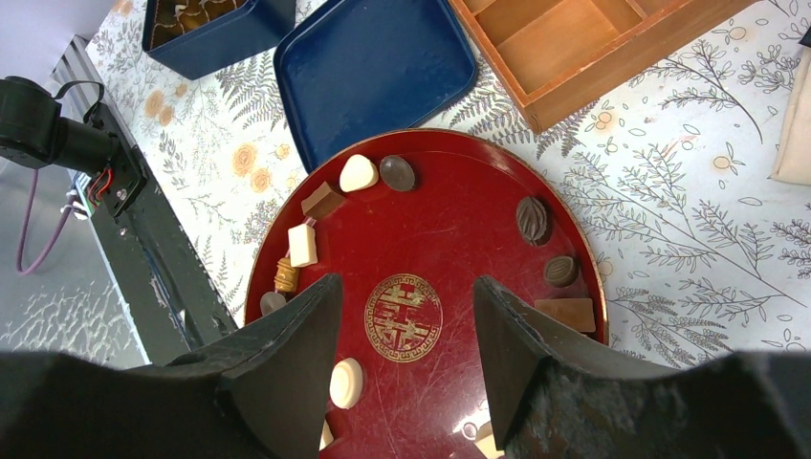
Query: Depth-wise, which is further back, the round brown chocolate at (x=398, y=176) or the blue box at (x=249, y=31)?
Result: The blue box.
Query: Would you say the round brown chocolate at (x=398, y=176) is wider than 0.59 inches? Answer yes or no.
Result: Yes.
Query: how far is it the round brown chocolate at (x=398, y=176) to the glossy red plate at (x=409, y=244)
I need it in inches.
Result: Roughly 2.2 inches.
